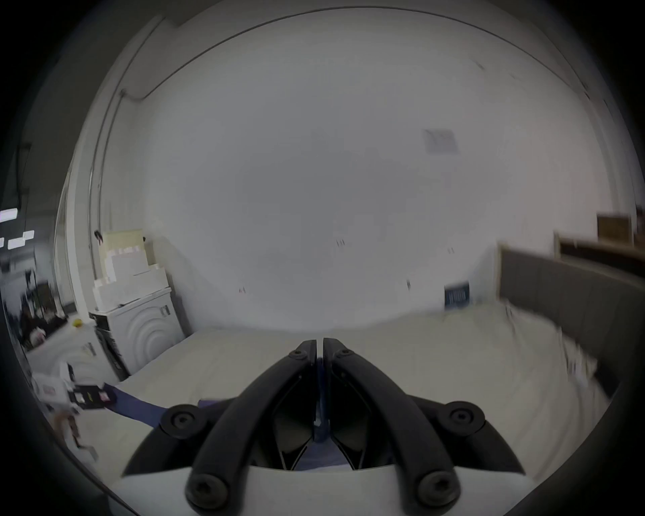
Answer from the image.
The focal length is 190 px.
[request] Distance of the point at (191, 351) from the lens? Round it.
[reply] It's roughly 33in from the lens.
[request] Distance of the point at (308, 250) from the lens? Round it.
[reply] It's roughly 40in from the lens.
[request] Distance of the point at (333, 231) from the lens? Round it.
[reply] It's roughly 39in from the lens.
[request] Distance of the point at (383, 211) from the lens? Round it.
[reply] It's roughly 37in from the lens.
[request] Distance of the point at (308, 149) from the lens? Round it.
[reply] It's roughly 37in from the lens.
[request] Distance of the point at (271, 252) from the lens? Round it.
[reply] It's roughly 42in from the lens.
